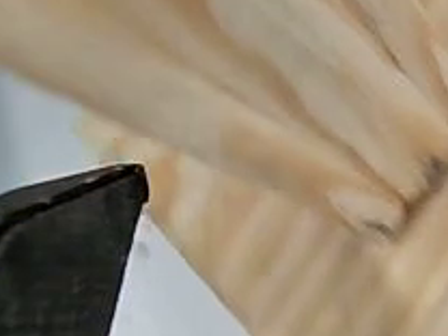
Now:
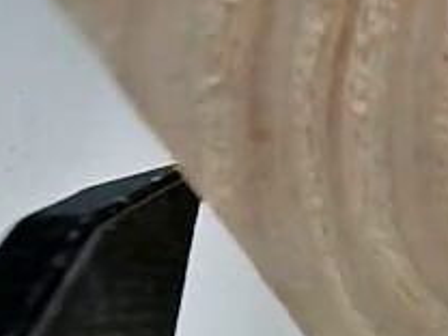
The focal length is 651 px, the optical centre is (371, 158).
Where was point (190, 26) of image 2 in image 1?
moved
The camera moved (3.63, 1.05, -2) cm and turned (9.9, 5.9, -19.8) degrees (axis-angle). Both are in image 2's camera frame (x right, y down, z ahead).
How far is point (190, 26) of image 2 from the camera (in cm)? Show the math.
Same point in image 1: it moved, so can't triangulate
Depth ≈ 6.0 cm
